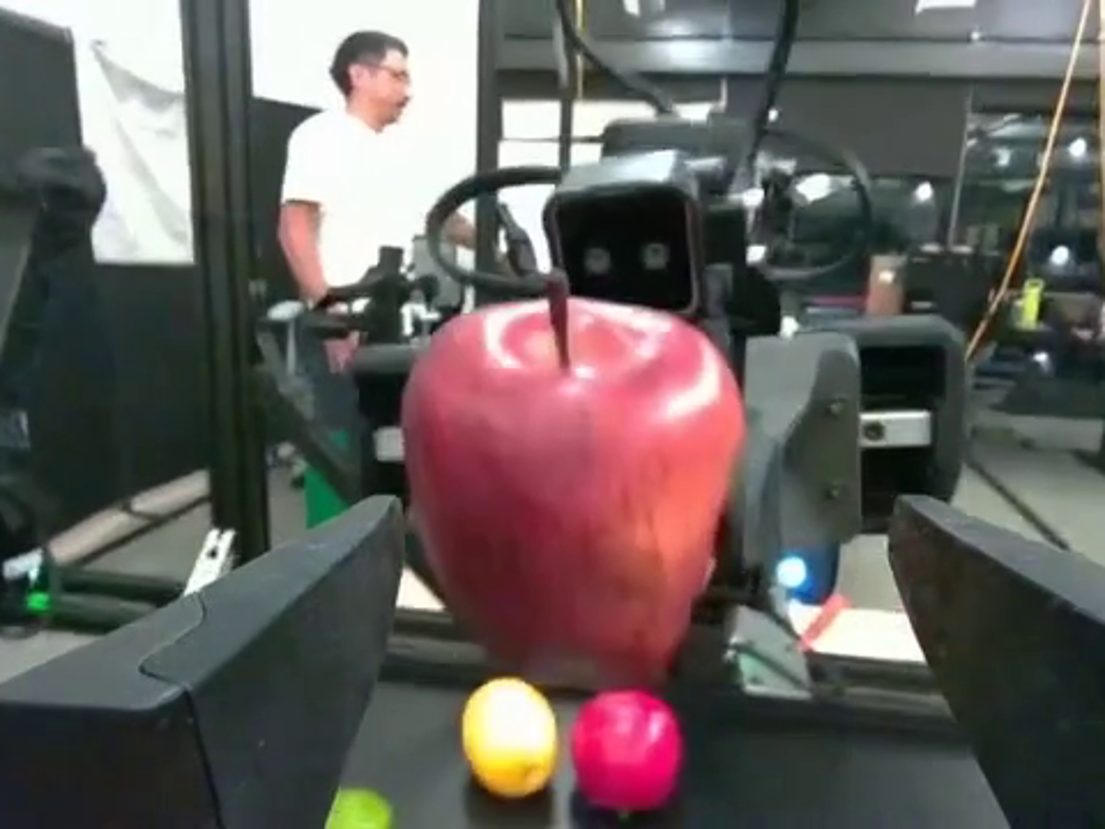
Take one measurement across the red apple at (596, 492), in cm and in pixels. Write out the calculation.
Real size ≈ 5.7 cm
Endpoints: (406, 445), (716, 522)
Size in pixels = √((716 − 406)² + (522 − 445)²) = 319 px
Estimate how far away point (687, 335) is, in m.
0.14
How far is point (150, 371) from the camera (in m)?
3.00
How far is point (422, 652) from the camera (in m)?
0.58
